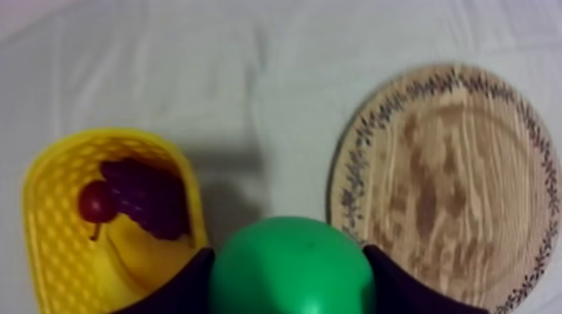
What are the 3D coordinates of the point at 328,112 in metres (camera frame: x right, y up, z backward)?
(0.052, 0.052, -0.347)

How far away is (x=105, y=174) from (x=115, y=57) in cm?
16.3

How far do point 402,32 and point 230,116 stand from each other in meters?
0.228

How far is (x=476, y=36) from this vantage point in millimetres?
341

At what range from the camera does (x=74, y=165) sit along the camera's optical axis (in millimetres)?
290

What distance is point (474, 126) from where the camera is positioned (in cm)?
33.0

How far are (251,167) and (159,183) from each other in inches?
3.93

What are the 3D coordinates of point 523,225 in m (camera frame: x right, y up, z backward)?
(0.301, -0.081, -0.313)

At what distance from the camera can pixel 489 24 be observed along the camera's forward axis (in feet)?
1.121

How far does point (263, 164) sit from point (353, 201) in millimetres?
103

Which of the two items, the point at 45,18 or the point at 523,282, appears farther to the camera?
the point at 45,18

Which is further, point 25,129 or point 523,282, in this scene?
point 25,129

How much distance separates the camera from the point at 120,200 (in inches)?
12.40

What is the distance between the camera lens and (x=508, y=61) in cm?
33.5

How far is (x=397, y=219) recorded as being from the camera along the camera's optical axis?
32.8 cm

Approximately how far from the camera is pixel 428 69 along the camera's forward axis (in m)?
0.338
